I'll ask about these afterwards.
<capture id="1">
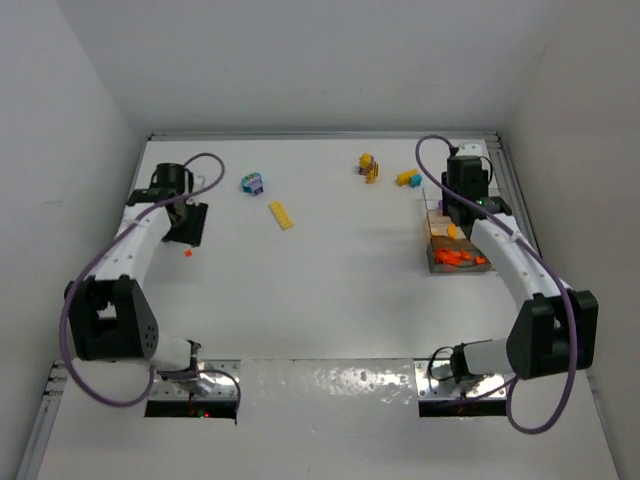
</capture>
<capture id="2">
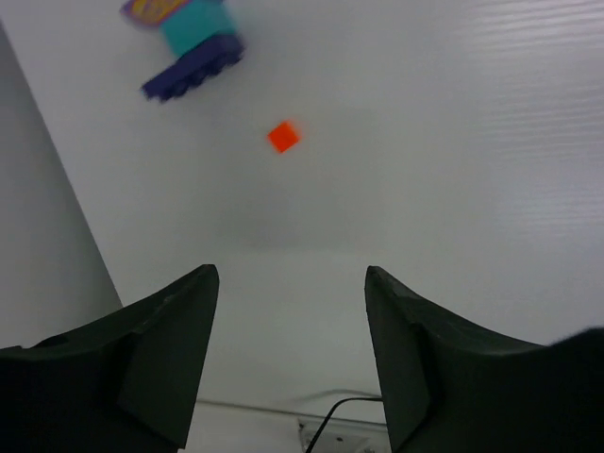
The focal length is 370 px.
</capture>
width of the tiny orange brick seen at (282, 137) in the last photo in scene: 1.9 centimetres
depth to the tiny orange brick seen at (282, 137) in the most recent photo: 24.7 centimetres
